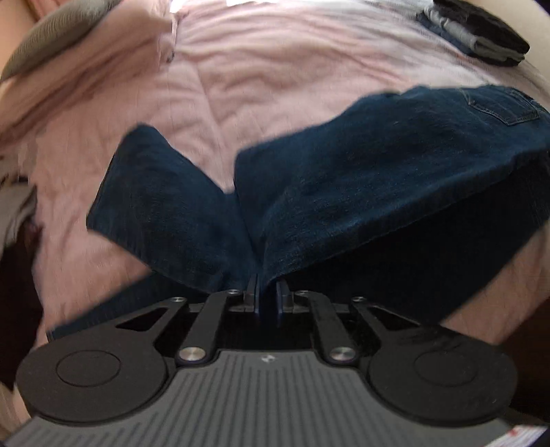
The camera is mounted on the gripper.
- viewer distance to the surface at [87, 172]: 37.2 cm.
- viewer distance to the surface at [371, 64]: 39.5 cm.
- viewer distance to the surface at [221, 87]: 41.4 cm.
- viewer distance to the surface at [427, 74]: 36.2 cm.
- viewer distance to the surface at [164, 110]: 40.3 cm.
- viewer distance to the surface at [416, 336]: 6.3 cm.
